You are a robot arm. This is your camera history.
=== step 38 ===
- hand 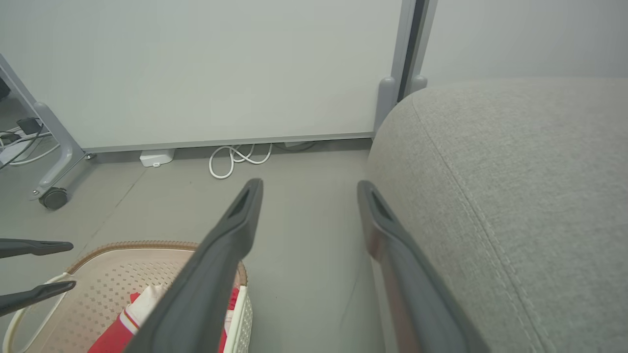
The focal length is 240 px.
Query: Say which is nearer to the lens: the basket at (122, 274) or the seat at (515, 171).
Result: the seat
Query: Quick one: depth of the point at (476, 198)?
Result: roughly 7.1 inches
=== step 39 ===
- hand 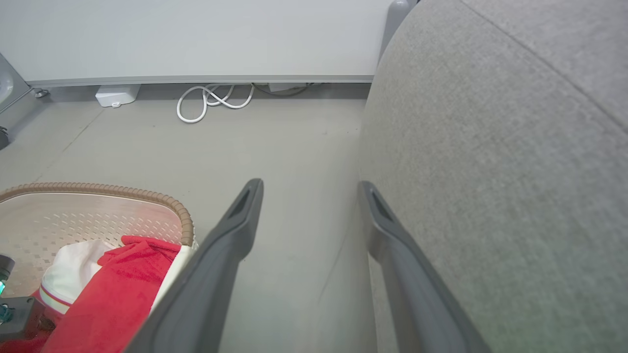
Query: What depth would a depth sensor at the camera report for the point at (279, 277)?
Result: roughly 14.4 inches
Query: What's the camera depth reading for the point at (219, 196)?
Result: roughly 18.1 inches
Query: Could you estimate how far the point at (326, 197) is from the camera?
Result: roughly 18.0 inches
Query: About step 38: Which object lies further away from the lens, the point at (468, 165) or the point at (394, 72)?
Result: the point at (394, 72)
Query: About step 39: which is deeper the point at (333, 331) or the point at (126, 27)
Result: the point at (126, 27)
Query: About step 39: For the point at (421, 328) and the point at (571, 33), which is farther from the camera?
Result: the point at (571, 33)
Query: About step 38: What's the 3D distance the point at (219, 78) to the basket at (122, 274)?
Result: roughly 18.4 inches
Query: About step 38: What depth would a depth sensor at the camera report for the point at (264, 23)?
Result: roughly 20.3 inches
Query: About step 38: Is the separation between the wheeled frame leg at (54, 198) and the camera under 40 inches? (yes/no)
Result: yes
